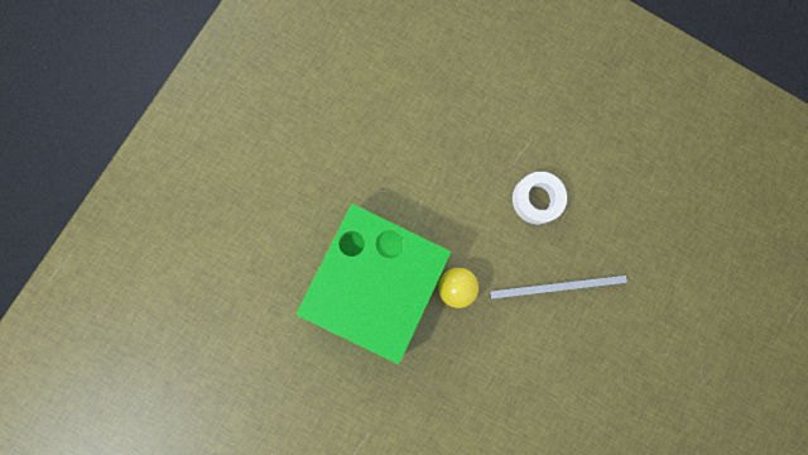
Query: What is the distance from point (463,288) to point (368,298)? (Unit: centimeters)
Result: 10.1 centimeters.
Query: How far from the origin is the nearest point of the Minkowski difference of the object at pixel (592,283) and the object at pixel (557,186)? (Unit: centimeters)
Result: 6.9 centimeters.
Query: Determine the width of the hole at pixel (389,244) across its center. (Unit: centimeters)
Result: 2.9 centimeters.
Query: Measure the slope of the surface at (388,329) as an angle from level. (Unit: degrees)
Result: 0°.
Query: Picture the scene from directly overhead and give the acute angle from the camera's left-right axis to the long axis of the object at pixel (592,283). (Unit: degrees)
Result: 7°.
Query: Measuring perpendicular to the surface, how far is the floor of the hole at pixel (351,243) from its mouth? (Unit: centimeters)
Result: 2.0 centimeters.
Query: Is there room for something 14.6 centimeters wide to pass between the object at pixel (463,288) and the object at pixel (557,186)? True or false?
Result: False.
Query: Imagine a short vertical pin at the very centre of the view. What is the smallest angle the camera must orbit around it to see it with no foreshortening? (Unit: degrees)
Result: 81°.
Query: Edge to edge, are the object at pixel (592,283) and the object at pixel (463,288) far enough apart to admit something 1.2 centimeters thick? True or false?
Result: True.
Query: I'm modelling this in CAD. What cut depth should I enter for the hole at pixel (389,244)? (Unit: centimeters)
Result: 0.7 centimeters.
